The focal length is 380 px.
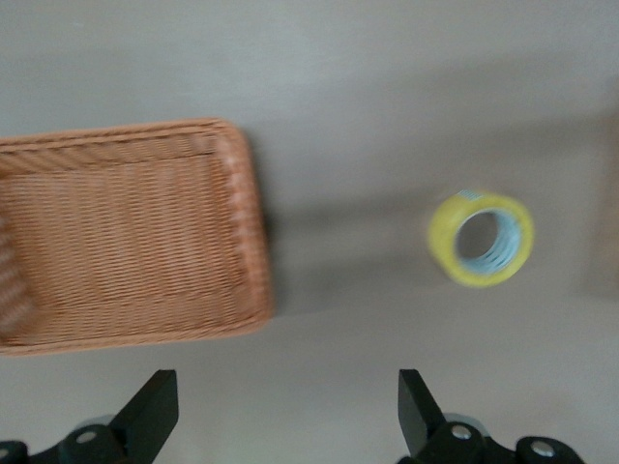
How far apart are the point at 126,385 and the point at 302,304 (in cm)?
27.0

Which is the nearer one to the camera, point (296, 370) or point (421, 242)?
point (421, 242)

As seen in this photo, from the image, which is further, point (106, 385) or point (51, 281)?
point (106, 385)

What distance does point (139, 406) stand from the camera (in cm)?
12.1

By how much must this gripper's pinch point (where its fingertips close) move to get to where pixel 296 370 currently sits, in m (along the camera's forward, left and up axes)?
(0.349, 0.012, -0.122)

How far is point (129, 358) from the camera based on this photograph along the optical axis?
19.75 inches

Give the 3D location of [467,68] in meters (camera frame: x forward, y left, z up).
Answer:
(0.421, -0.176, 0.190)

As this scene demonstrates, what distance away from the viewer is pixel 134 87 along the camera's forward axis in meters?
0.418

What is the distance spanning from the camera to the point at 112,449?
0.315 feet

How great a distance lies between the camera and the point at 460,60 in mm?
419

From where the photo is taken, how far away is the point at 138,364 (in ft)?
1.655

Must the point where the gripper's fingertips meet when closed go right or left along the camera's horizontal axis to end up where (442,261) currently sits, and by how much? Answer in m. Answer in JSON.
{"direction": "right", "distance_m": 0.164}

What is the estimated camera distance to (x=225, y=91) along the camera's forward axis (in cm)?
42.1

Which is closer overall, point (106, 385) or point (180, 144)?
point (180, 144)

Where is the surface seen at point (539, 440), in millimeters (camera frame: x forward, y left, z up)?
(97, -59, -53)

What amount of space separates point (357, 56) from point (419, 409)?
39.2cm

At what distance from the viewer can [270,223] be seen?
18.13 inches

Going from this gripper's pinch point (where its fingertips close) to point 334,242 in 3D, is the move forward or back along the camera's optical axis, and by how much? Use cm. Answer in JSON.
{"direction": "forward", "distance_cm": 30.5}

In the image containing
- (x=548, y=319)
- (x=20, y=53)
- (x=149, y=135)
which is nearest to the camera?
(x=149, y=135)

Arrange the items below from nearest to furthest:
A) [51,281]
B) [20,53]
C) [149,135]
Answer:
[149,135] → [20,53] → [51,281]

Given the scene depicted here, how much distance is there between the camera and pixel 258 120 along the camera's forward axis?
430mm

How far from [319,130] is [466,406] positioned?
43.6cm

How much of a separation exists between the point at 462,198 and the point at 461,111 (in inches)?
3.98

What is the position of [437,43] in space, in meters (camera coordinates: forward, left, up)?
(0.414, -0.139, 0.214)

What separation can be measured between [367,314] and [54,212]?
16.15 inches

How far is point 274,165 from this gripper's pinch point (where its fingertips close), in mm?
317

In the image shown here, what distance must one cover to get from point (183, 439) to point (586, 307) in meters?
0.593
